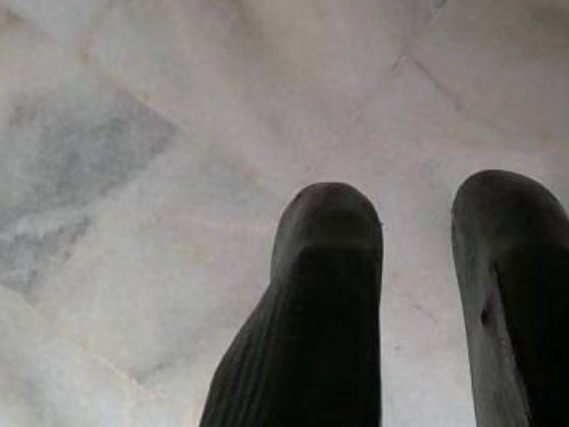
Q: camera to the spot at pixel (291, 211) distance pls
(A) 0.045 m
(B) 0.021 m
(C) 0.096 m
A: C
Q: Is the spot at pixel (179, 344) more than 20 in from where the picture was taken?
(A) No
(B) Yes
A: B
